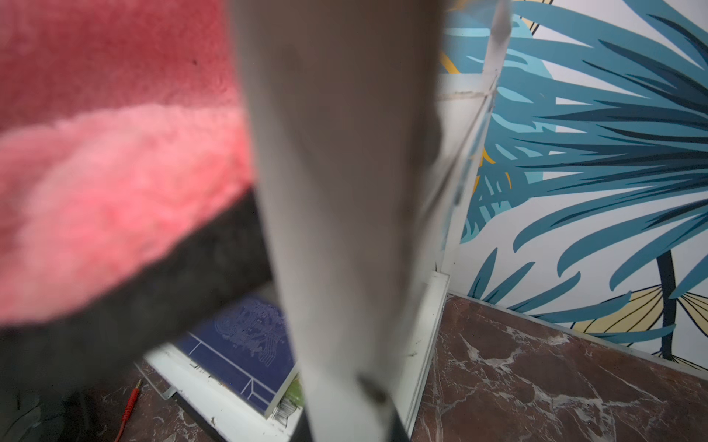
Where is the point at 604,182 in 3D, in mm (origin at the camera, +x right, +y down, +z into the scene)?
(328, -41, 316)

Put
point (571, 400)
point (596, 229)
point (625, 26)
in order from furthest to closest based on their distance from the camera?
1. point (596, 229)
2. point (571, 400)
3. point (625, 26)

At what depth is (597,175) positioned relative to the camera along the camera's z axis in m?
0.32

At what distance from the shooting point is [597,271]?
14.31 inches

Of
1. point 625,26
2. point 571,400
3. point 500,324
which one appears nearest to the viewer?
point 625,26

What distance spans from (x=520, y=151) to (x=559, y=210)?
0.322ft

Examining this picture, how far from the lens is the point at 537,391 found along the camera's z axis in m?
0.33

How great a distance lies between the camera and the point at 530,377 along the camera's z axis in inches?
13.47

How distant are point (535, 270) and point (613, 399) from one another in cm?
16.5

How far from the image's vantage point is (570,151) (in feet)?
1.04

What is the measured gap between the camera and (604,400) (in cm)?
31.8

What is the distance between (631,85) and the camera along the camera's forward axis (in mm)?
270

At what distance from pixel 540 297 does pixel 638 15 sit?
1.177 ft

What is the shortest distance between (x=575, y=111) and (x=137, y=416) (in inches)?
25.81

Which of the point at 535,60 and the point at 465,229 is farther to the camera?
the point at 465,229

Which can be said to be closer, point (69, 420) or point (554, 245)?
point (69, 420)

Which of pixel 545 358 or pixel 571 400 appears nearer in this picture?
pixel 571 400

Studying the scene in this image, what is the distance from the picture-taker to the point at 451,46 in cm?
31.2

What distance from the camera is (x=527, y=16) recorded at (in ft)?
0.93

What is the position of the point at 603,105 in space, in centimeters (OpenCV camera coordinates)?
(29.5, -12.1, 28.7)

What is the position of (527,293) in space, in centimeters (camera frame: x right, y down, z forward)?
(30.9, 12.2, 42.5)

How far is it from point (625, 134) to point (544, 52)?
13.1cm

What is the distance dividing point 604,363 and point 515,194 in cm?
25.5
